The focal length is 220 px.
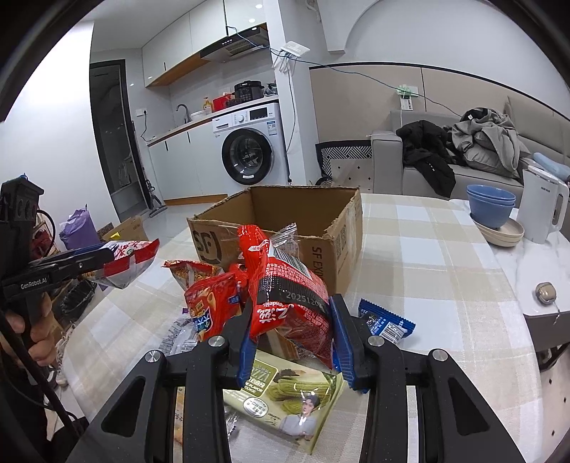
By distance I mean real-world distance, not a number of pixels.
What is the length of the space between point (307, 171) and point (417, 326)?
1760mm

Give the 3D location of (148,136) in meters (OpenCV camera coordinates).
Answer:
(-1.879, -1.425, 2.073)

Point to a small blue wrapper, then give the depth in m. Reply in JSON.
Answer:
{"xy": [387, 324], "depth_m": 0.201}

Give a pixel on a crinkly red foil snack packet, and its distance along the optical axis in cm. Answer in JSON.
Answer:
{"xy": [289, 296], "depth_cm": 9.5}

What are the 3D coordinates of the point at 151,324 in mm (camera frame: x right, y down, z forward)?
(-219, 119, 267)

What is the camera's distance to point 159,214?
7.769 feet

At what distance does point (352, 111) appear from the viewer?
5.723 feet

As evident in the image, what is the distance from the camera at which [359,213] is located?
309mm

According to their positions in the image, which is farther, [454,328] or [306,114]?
[306,114]

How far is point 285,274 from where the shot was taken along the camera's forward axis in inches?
4.11

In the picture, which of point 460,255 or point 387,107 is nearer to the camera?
point 460,255

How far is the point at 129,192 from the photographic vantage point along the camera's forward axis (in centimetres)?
282.7

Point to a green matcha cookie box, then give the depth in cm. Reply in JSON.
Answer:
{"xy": [285, 395], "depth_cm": 14.8}

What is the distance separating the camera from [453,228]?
14.67 inches

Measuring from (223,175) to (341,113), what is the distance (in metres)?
1.303

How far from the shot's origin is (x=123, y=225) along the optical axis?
1.255 metres

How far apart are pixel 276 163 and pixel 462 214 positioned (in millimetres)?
1562

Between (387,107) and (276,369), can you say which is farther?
(387,107)

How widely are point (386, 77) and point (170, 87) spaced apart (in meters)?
2.705

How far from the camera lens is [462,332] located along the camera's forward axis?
0.611 ft
